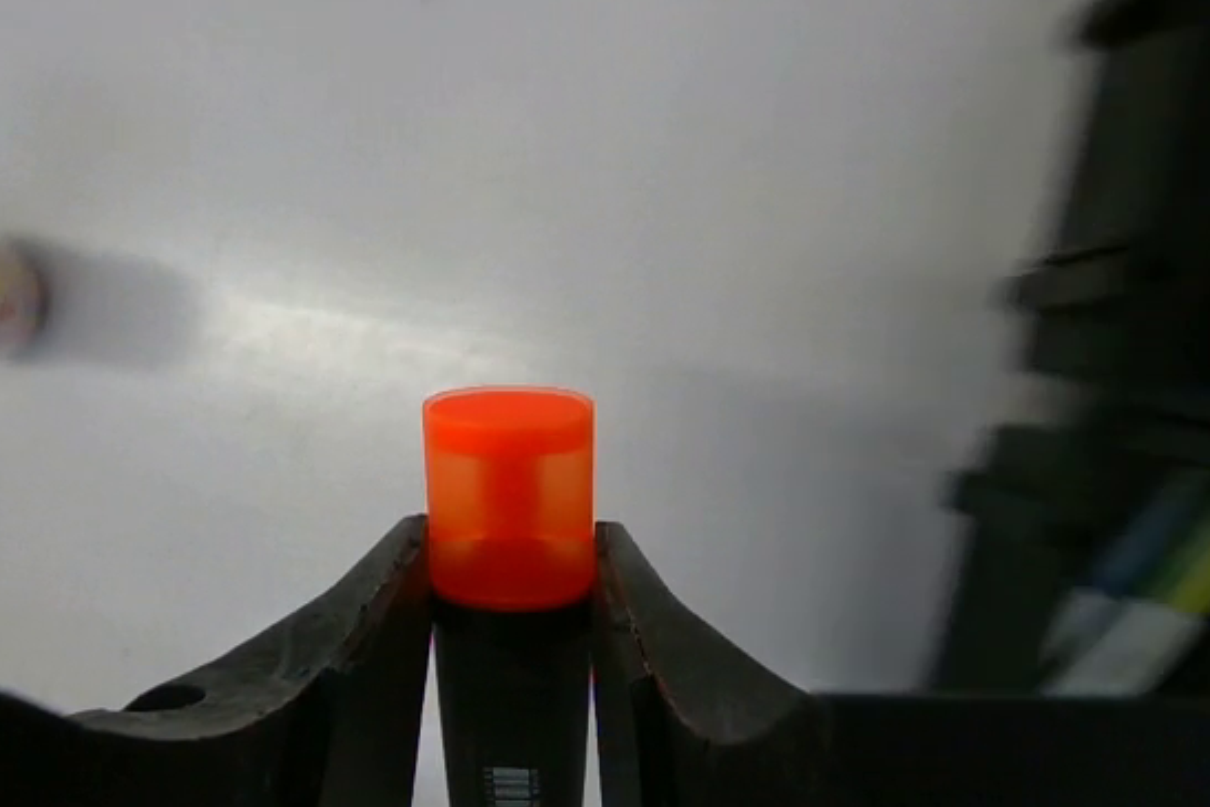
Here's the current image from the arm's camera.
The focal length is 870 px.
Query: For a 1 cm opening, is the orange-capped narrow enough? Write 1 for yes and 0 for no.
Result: 0
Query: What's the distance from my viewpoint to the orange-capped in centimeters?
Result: 12.6
